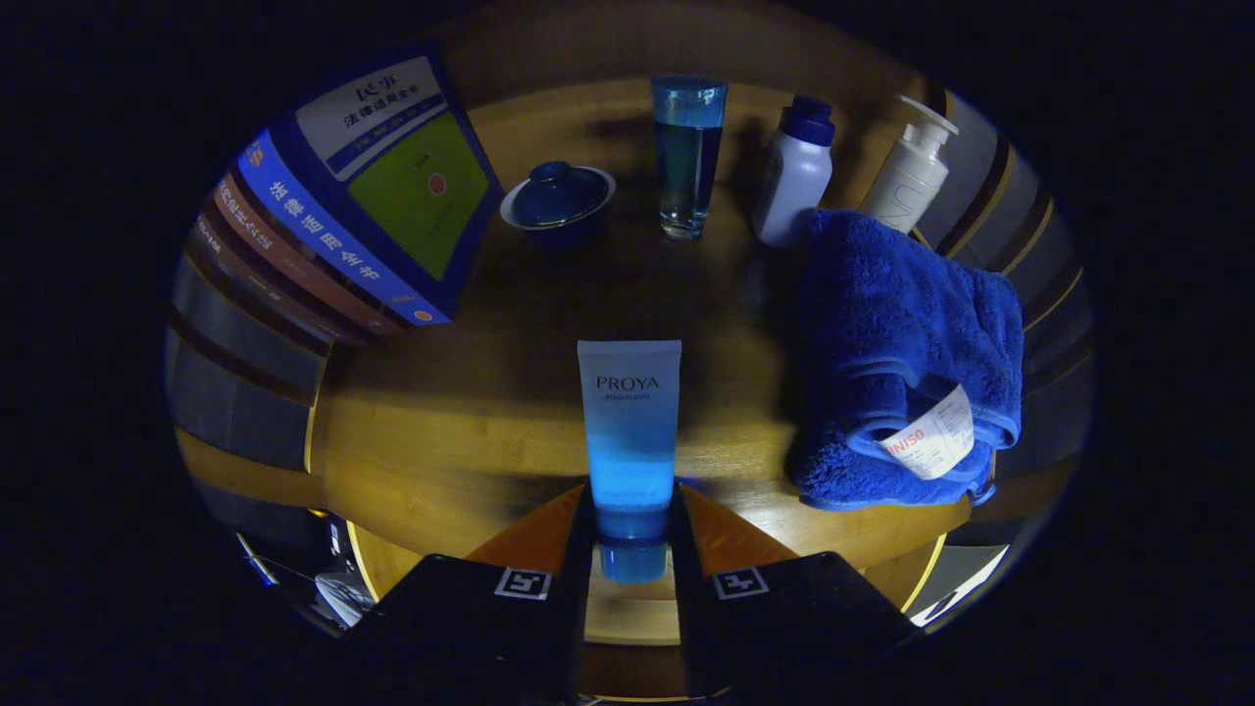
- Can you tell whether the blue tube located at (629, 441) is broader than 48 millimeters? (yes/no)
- no
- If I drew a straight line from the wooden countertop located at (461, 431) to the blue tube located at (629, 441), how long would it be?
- The wooden countertop located at (461, 431) and the blue tube located at (629, 441) are 114 millimeters apart.
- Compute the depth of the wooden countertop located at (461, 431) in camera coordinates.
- In camera coordinates, the wooden countertop located at (461, 431) has a depth of 162 millimeters.
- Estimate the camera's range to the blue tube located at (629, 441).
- From the lens, the blue tube located at (629, 441) is about 105 millimeters away.
